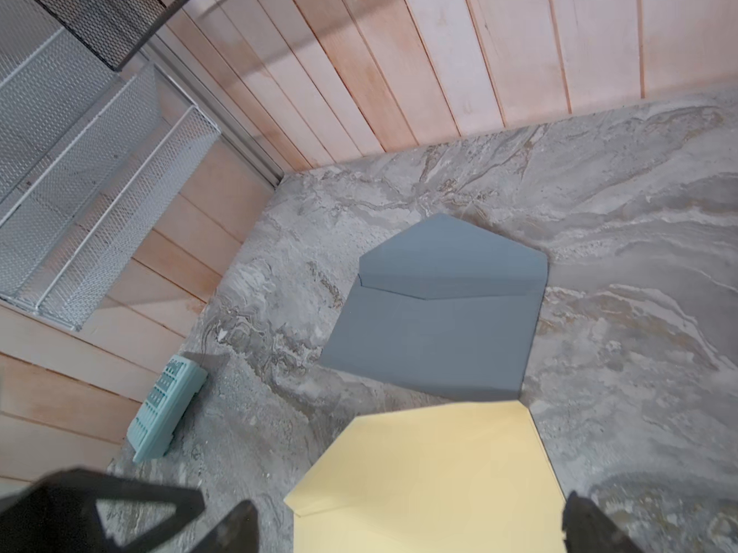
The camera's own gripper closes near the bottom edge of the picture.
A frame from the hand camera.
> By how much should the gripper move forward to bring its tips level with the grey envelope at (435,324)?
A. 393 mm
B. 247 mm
B. 247 mm
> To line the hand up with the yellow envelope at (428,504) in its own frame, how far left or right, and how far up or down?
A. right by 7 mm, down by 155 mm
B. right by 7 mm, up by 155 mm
A. right by 7 mm, down by 155 mm
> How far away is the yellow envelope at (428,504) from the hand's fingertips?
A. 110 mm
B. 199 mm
B. 199 mm
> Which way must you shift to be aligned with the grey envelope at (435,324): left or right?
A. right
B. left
A. right
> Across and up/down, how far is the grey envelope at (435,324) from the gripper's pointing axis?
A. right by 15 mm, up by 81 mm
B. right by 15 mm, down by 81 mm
B. right by 15 mm, down by 81 mm
